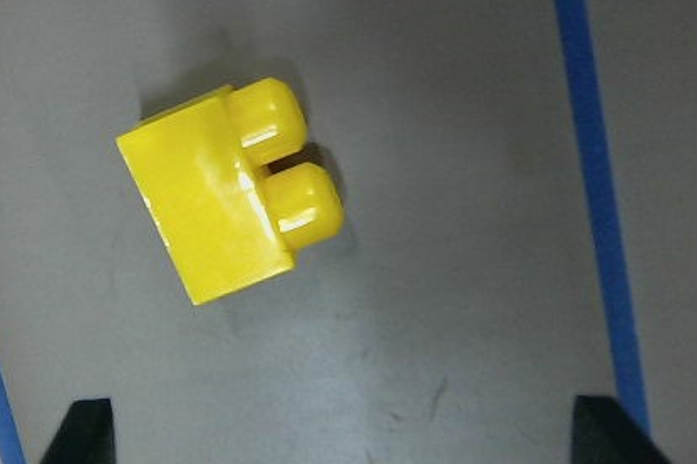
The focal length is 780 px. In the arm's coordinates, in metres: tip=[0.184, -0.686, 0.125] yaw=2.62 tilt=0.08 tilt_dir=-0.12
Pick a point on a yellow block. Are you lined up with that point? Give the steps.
Yellow block: pixel (233, 220)
Spot straight below the gripper: (350, 239)
Gap right in the picture ≈ -0.037 m
Gap up in the picture ≈ 0.016 m
Picture right, in the arm's axes = (cos(yaw), sin(yaw)) = (cos(2.62), sin(2.62)) = (-0.867, 0.498)
Picture up, in the arm's axes = (-sin(yaw), cos(yaw)) = (-0.498, -0.867)
Move = gap right × picture right + gap up × picture up = -0.037 × (-0.867, 0.498) + 0.016 × (-0.498, -0.867) = (0.024, -0.032) m
Goal = tip + move = (0.184, -0.686) + (0.024, -0.032) = (0.208, -0.718) m
Length of the move = √(0.024² + (-0.032)²) = 0.040 m
Lined up (within 0.02 m)? 0.040 ≥ 0.02, so no
